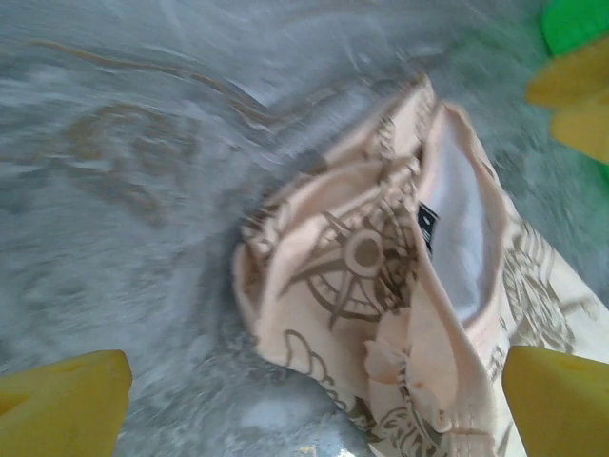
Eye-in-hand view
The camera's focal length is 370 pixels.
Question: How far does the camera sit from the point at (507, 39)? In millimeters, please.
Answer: approximately 366 millimeters

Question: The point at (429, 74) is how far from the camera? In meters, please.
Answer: approximately 0.272 meters

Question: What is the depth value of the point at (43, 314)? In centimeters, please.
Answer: approximately 11.7 centimeters

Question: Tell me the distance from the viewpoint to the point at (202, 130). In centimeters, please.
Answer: approximately 16.0 centimeters

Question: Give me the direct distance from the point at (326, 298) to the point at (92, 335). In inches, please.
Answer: approximately 3.8 inches

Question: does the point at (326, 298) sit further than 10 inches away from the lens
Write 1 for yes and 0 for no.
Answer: 0

